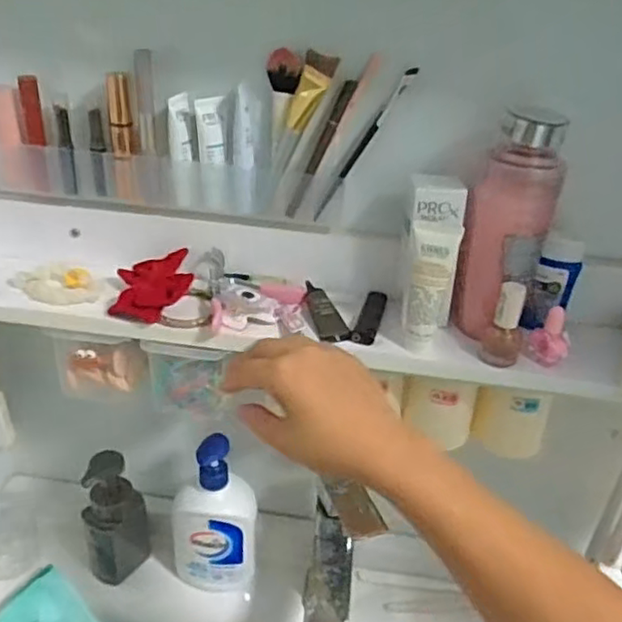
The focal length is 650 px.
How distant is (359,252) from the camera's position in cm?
58.9

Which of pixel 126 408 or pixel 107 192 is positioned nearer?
pixel 107 192

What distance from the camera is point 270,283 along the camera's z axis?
603mm

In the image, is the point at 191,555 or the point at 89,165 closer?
the point at 89,165

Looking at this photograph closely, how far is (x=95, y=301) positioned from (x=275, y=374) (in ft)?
0.80

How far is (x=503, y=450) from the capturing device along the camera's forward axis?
597 millimetres

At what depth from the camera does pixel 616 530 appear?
601mm

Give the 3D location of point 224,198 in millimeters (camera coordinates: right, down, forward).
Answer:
(-76, -99, 571)

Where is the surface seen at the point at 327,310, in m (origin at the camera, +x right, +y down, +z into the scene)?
(0.014, 0.000, 0.559)

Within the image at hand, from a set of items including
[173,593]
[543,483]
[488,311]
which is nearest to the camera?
[488,311]

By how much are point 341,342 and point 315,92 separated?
0.20 metres

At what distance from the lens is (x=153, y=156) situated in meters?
0.56

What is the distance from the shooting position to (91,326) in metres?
0.55

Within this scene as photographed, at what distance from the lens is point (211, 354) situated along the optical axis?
547 mm

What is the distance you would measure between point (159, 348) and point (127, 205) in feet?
0.46

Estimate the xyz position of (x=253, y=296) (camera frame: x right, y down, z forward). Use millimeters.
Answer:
(-48, -13, 548)

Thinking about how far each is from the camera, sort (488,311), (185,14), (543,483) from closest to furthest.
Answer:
(488,311)
(543,483)
(185,14)

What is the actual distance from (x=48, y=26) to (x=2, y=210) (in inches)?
8.19

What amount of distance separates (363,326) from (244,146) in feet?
0.59

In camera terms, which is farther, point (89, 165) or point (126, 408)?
point (126, 408)

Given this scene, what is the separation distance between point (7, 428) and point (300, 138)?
0.44 meters

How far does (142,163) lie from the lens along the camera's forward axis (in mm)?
565

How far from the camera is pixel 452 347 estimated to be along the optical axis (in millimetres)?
529
